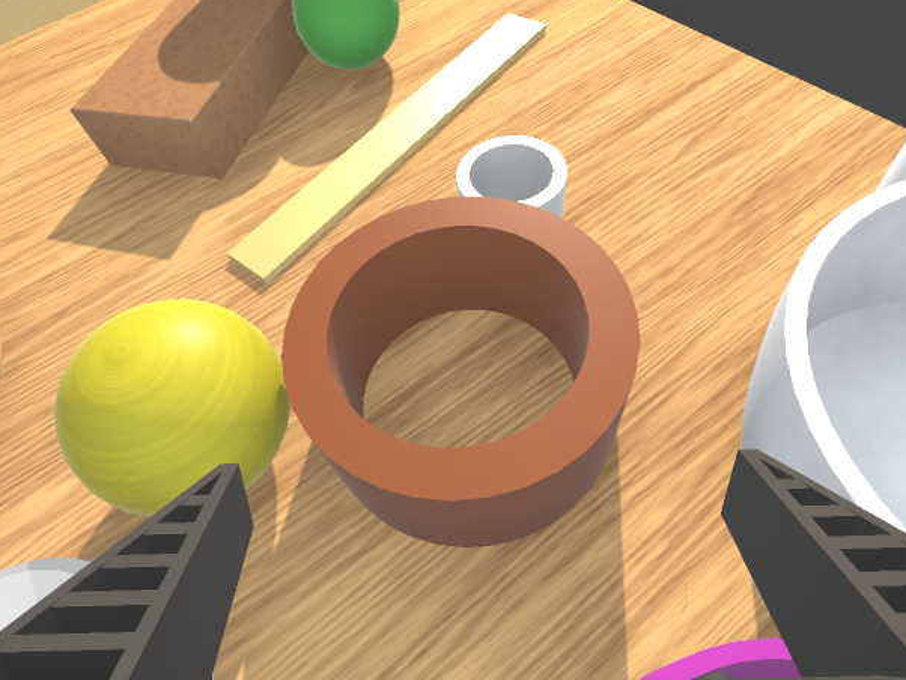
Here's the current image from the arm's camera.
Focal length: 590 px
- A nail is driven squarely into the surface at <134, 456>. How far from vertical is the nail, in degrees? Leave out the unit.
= 50
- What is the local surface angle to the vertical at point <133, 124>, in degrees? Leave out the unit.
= 1
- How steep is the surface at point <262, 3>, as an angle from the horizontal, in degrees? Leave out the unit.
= 0
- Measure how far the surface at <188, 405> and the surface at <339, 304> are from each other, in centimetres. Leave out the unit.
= 5
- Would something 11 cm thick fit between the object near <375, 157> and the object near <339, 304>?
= Nope
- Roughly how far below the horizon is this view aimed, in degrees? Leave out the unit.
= 58
